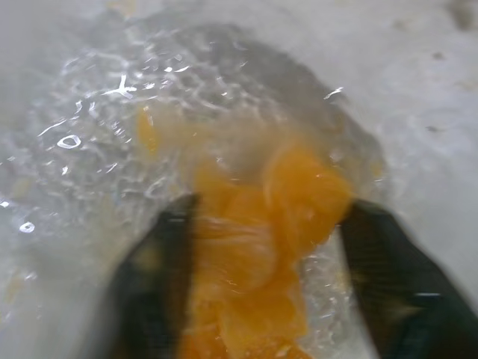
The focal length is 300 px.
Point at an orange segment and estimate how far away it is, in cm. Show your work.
Location: (308, 196)
Edges: (265, 169), (330, 231)
Span in pixels = sqrt((330 - 265)^2 + (231 - 169)^2) = 90 px
Physical span ≈ 2.8 cm
Depth = focal length * physical span / span in pixels = 300 * 2.8 / 90 = 9.3 cm
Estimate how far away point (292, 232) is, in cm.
8.7
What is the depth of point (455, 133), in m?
0.092
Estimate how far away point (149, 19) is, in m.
0.097
